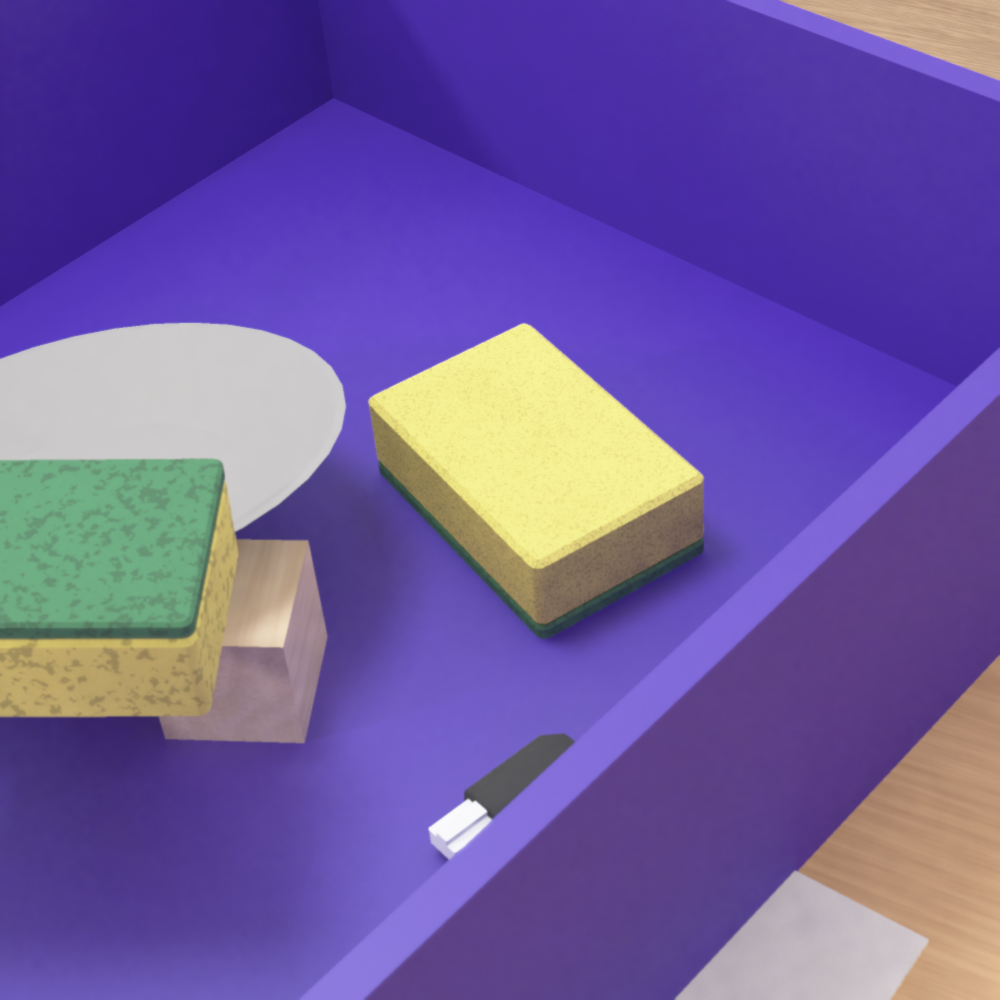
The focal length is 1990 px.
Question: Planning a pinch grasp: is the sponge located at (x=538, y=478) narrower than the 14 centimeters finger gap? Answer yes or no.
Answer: Yes.

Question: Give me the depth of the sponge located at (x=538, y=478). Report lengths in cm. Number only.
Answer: 62.4

